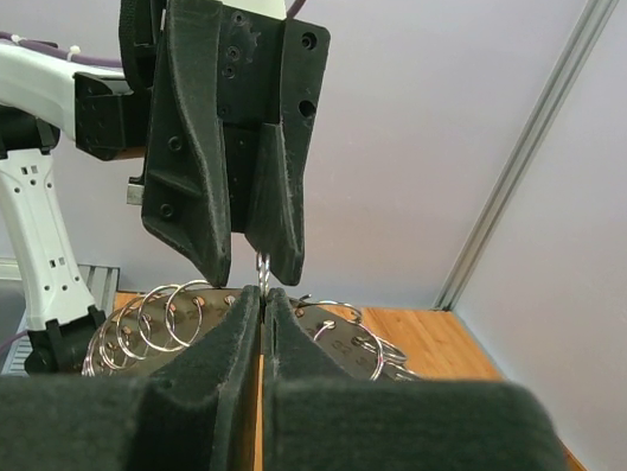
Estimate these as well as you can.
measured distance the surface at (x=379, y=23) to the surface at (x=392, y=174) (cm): 27.3
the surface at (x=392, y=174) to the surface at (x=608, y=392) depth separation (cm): 16.1
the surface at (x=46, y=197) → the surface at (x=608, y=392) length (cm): 83.8
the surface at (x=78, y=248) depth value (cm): 79.5
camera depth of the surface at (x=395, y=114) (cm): 83.2
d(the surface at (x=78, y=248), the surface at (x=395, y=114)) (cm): 61.3
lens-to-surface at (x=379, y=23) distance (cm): 74.4
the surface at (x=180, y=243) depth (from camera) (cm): 18.5
